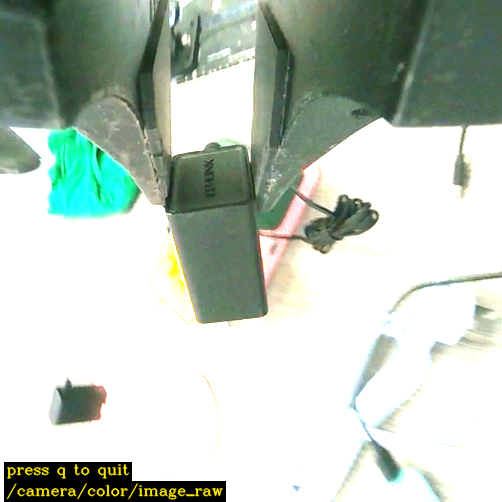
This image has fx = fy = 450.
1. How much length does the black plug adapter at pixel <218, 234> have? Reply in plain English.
Estimated 58 mm.
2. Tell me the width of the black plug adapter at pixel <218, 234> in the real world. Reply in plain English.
25 mm wide.
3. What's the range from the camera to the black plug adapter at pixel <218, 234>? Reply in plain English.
It's 130 mm away.
